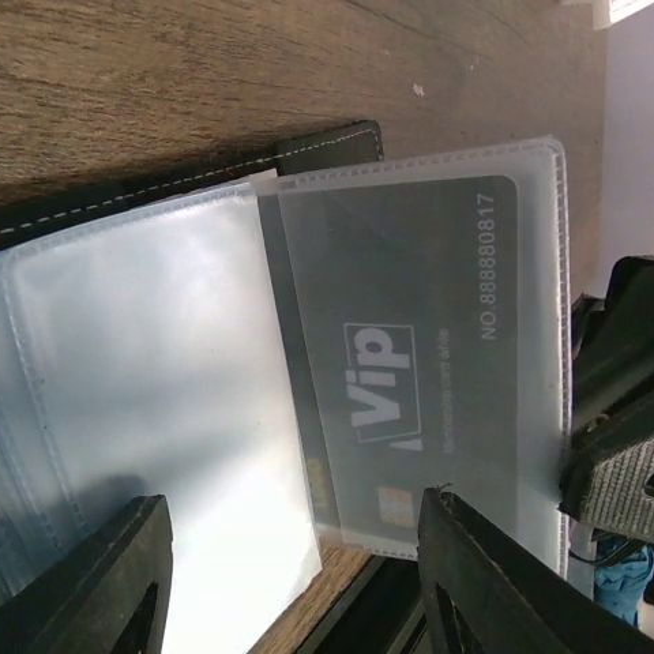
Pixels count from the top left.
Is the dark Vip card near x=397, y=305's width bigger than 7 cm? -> No.
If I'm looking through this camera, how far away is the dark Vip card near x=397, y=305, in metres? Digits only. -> 0.111
